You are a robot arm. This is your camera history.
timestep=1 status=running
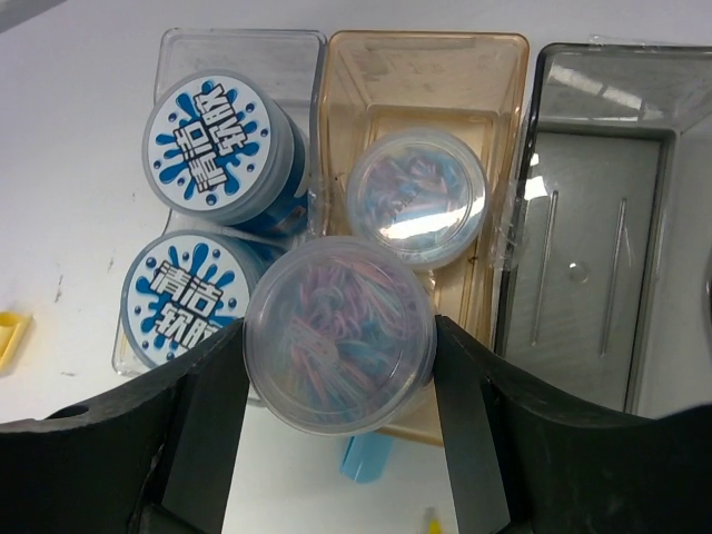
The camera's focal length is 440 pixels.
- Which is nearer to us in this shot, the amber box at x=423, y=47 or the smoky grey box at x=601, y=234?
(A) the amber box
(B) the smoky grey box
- A
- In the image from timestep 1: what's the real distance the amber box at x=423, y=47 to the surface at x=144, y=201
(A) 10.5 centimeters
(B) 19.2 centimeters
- B
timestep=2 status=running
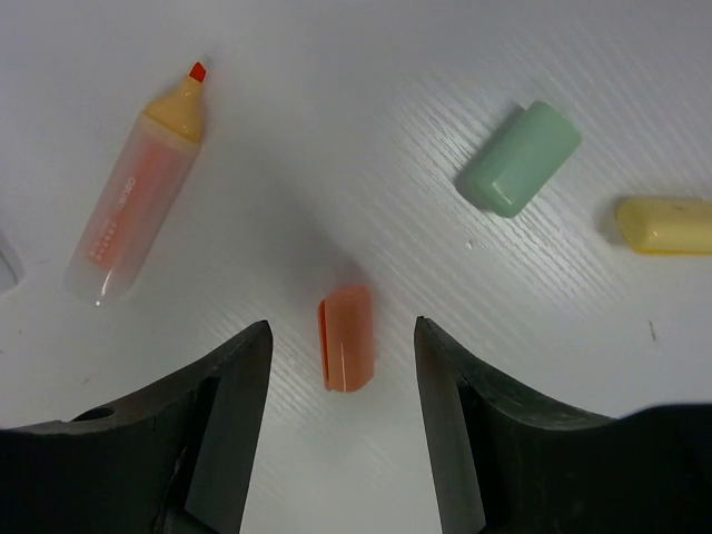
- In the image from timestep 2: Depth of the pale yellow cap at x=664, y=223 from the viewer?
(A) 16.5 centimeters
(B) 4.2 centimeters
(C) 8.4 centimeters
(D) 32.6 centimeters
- A
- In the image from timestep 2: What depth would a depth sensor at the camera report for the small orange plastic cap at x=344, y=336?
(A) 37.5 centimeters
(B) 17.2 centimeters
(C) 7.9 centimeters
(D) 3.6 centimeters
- B
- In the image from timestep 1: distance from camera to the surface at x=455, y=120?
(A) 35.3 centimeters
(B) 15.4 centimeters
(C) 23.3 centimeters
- C
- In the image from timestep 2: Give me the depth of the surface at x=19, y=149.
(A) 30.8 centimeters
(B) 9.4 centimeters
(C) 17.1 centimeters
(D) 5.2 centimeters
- C
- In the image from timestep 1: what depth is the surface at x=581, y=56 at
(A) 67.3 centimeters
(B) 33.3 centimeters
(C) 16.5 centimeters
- C
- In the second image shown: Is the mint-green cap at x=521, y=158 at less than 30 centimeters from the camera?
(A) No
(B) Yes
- B
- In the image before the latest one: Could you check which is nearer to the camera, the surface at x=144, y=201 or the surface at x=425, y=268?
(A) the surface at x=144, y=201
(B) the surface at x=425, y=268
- B
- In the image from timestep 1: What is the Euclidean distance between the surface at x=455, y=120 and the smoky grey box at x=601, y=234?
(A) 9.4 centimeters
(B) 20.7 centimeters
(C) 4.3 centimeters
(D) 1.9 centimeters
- A
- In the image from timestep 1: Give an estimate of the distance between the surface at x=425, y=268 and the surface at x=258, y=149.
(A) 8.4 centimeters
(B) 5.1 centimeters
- A
